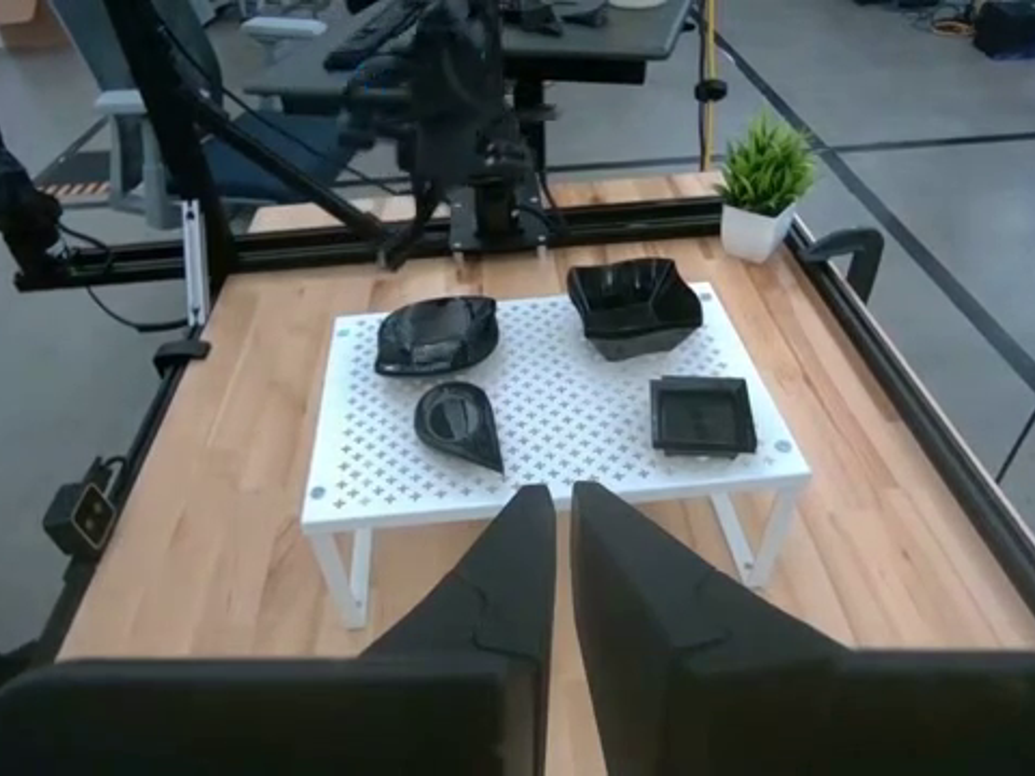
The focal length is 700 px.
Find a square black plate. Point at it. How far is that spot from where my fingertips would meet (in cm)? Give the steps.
Where the fingertips would meet: pixel (567, 510), depth ≈ 10.9 cm
Square black plate: pixel (701, 406), depth ≈ 45.9 cm
Forward = object depth - fingertip depth = 45.9 - 10.9 = 35.0 cm
Right of the fingertips ≈ 12.2 cm
Down from the fingertips ≈ -0.9 cm
Distance = √(forward² + right² + down²) = √(35.0² + 12.2² + (-0.9)²) = 37.1 cm
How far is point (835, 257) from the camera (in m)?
0.818
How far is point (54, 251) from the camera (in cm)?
90.3
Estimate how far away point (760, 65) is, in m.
3.826
